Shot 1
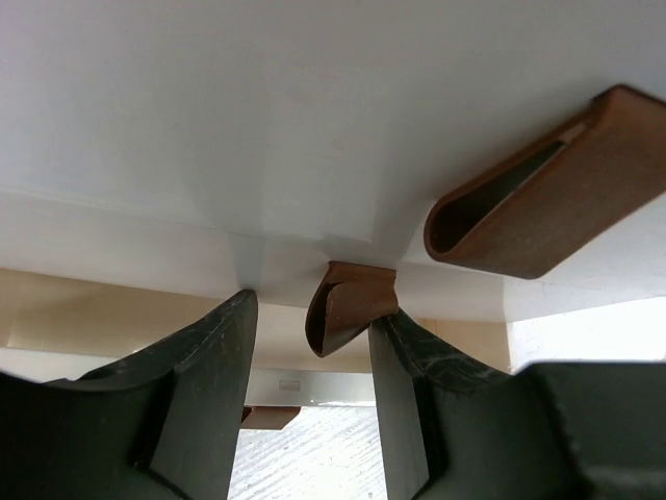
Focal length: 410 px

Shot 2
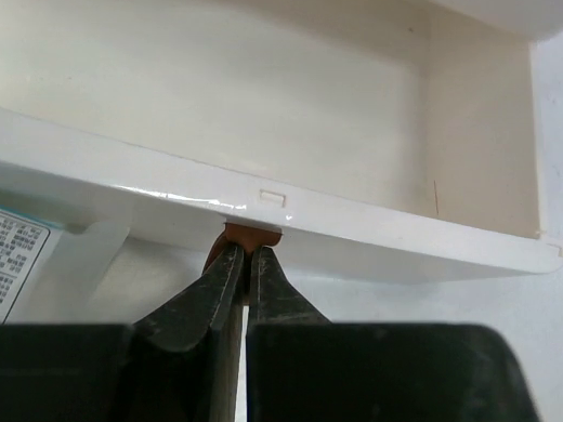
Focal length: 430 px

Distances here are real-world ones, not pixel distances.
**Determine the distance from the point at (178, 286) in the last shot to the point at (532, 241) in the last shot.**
Approx. 5.8 inches

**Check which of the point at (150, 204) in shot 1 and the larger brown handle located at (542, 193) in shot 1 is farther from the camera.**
The point at (150, 204) in shot 1

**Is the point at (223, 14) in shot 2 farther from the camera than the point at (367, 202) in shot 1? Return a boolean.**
True

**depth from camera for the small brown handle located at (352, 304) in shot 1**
Approx. 4.3 inches

